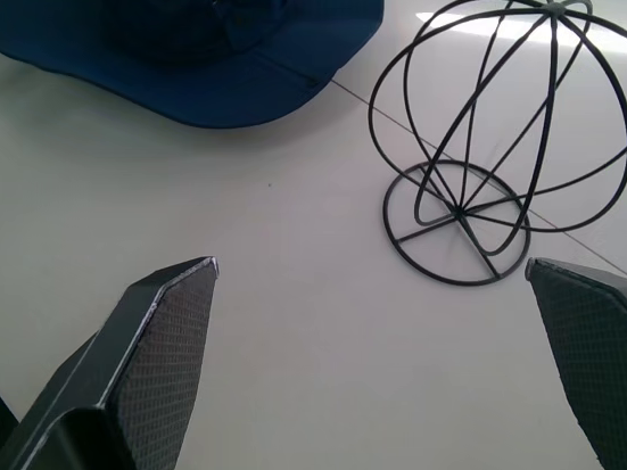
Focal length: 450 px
Checking: how far is the spot at (100, 364) from my camera right now? Use a full sentence.
From the lens, the spot at (100, 364) is about 2.4 inches away.
What distance is the spot at (164, 401) from the camera at? Use a full sentence.
The range from the camera to the spot at (164, 401) is 2.8 inches.
how about the spot at (82, 372), is it farther than 1 inch from the camera
Yes or no?
yes
I'd like the distance from the camera to the spot at (106, 331). Use a full sentence.
In this image, the depth of the spot at (106, 331) is roughly 2.6 inches.
Depth to the spot at (227, 64), please. Use a full sentence.
In this image, the depth of the spot at (227, 64) is roughly 15.3 inches.
